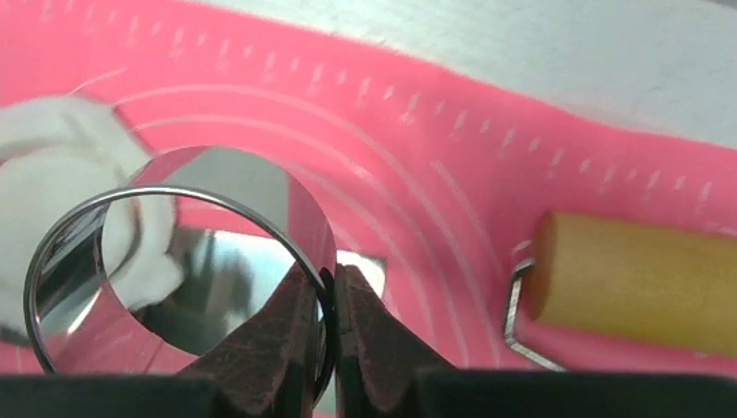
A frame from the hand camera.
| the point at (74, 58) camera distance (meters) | 0.23 |
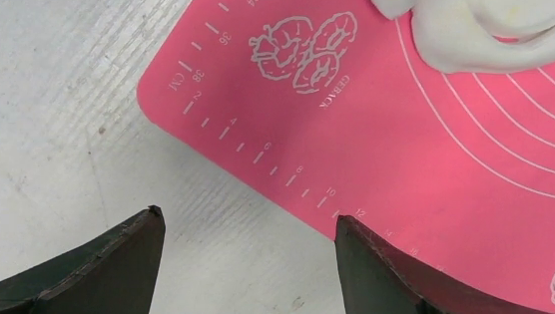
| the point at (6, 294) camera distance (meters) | 0.07 |
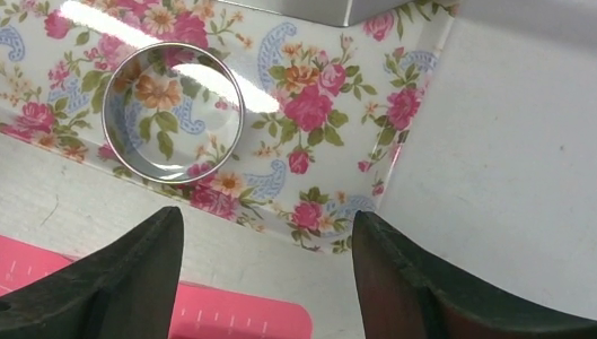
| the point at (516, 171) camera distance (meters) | 0.29 |
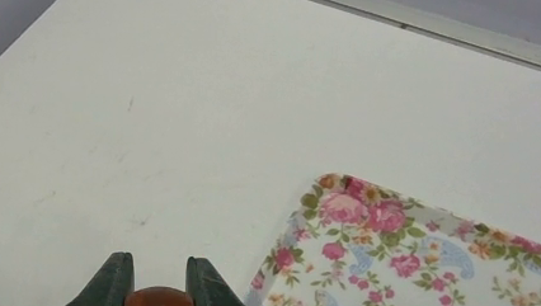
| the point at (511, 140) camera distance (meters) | 0.46 |
